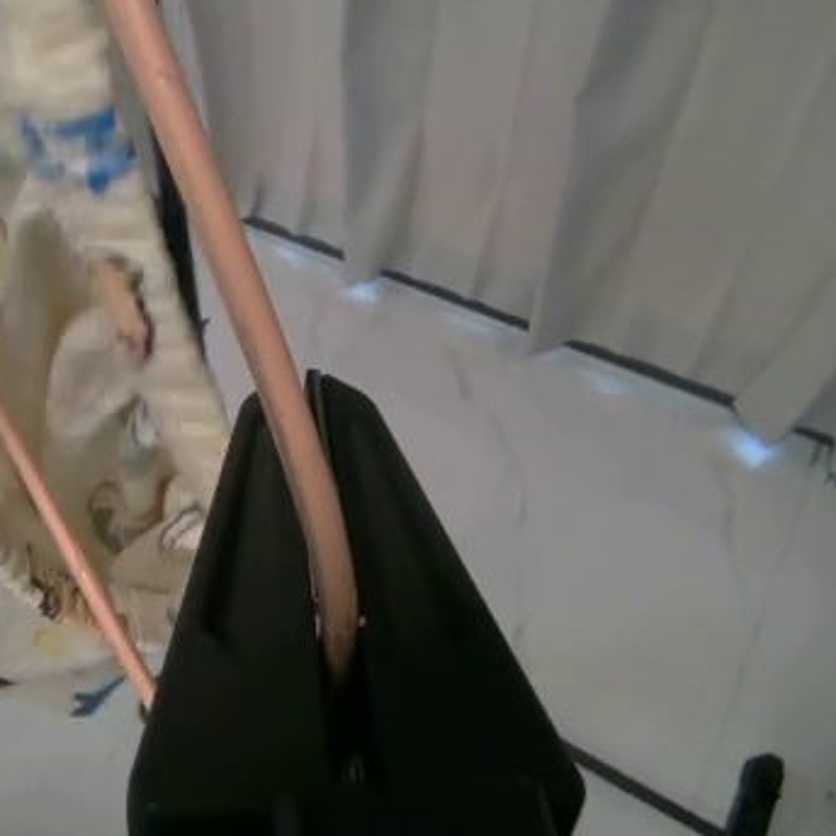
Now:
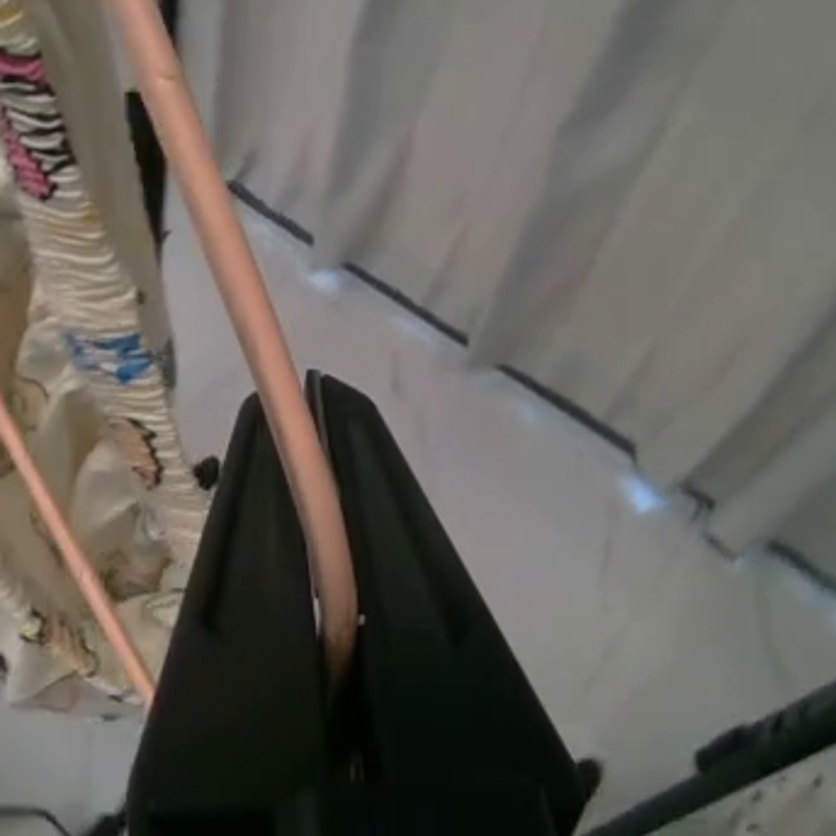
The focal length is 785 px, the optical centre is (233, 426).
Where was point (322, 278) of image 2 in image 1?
[360, 290]
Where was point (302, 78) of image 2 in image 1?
[297, 98]
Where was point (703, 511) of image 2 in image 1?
[823, 451]
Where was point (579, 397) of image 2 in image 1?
[659, 357]
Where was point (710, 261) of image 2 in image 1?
[776, 192]
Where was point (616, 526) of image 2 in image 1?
[727, 483]
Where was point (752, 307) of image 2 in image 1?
[833, 231]
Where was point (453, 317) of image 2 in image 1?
[506, 302]
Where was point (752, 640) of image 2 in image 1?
out of view
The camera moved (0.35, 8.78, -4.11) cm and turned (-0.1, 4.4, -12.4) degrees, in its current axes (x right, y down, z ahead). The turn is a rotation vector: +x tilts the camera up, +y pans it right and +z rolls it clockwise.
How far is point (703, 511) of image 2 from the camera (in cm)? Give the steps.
Same point in image 1: (823, 451)
Lens distortion: too large to triangulate
Estimated depth ≈ 144.1 cm
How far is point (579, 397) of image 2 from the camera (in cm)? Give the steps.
Same point in image 1: (659, 357)
Lens distortion: small
With the camera's turn undone = (659, 357) rotated by (0.1, -4.4, 12.4) degrees = (589, 442)
Shift in y = 442 − 397 = 45 px
Pixels from centre = 442 − 426 = 16 px
Depth = (focal length × move down − pixels from centre × move ahead) / shift = (785 × 8.78 − 16 × (-4.11)) / 45 = (6892.3 − (-65.76)) / 45 = 6958.06 / 45 = 154.6 cm
